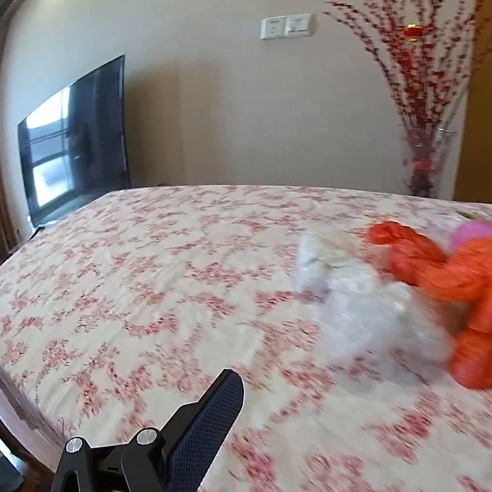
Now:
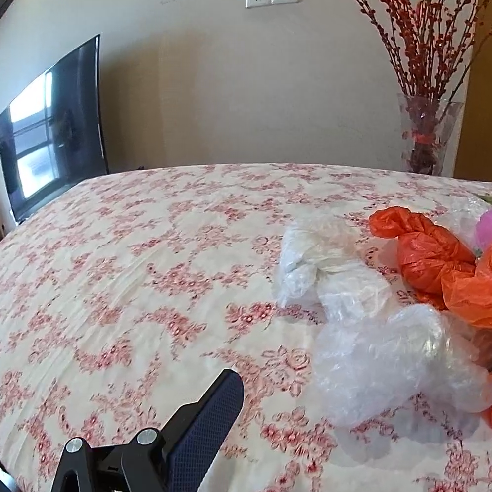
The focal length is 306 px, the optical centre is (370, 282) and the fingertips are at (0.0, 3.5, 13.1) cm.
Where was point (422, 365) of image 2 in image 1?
[397, 321]
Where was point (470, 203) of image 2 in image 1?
[453, 219]
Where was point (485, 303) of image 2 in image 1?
[448, 286]
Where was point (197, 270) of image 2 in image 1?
[229, 267]
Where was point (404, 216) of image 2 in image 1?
[393, 227]
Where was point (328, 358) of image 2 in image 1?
[332, 324]
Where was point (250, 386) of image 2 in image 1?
[273, 345]
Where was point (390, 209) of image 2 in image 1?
[384, 223]
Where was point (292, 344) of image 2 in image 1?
[305, 318]
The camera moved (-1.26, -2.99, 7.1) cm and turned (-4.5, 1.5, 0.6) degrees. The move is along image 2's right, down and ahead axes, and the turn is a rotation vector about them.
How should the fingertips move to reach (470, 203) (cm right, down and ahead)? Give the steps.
In image 1: (453, 219)
Lens distortion: too large to triangulate
Depth by eye ~ 32.4 cm
Right of the camera ~ 11.3 cm
Down from the camera ~ -8.9 cm
From the fingertips = (right, down, depth) - fingertips = (11.3, -8.9, 32.4) - (0.0, 3.5, 13.1) = (11.3, -12.4, 19.3) cm
If I closed now, would that point be between the fingertips? no
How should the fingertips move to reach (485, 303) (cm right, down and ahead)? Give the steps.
In image 1: (448, 286)
Lens distortion: too large to triangulate
Depth by eye ~ 17.7 cm
Right of the camera ~ 7.0 cm
Down from the camera ~ 1.2 cm
From the fingertips = (right, down, depth) - fingertips = (7.0, 1.2, 17.7) - (0.0, 3.5, 13.1) = (7.0, -2.3, 4.6) cm
If I closed now, would that point be between the fingertips? no
